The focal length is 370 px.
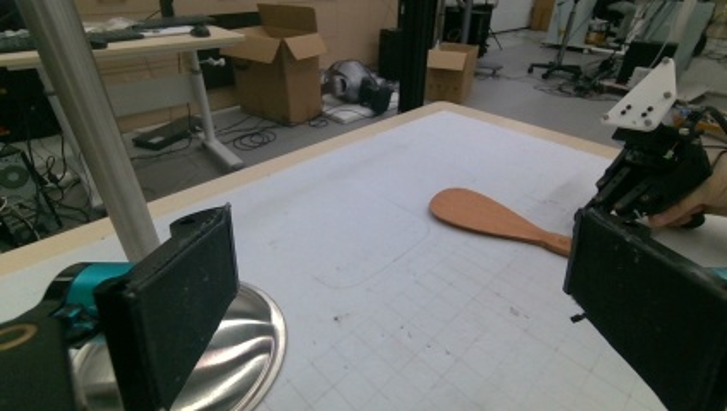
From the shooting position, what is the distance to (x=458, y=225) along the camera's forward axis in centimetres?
40.2

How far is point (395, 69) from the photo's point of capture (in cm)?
304.6

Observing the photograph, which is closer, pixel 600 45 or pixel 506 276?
pixel 506 276

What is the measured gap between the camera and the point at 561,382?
255 millimetres

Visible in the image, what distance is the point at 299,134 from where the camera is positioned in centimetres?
217.3

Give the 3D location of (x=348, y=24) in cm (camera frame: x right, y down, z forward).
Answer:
(-12.0, -143.4, 294.2)

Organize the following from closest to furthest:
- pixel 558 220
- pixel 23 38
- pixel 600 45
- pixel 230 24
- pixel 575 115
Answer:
pixel 558 220 < pixel 23 38 < pixel 230 24 < pixel 575 115 < pixel 600 45

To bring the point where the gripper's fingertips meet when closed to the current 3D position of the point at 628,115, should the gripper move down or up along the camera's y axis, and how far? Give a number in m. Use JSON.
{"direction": "up", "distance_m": 0.091}

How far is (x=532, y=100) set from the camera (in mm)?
2836

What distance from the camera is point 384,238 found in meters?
0.39

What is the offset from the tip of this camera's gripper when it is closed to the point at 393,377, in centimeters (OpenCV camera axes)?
(1.1, 11.2, 14.4)

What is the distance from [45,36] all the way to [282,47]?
6.781 feet

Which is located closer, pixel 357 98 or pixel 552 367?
pixel 552 367

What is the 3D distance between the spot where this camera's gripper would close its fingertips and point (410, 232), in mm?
288

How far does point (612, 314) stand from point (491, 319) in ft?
0.78

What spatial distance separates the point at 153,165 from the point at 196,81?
47.1 centimetres

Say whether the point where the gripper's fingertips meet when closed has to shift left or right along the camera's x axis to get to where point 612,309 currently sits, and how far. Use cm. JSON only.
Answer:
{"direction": "right", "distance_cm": 4.3}

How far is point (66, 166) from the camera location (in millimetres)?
1759

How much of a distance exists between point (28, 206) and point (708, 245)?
181.0 centimetres

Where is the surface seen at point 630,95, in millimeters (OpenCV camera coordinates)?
(255, -106, 354)

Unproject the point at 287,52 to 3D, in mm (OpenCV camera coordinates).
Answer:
(-424, -845, 2046)

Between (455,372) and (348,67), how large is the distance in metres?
2.49

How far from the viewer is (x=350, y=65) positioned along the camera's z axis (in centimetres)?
252.8

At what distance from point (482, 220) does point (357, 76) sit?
228.0 centimetres

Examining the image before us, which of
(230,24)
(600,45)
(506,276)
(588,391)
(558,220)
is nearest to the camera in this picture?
(588,391)

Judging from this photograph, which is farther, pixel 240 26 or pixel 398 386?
pixel 240 26

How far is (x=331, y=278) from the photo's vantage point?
0.34 meters
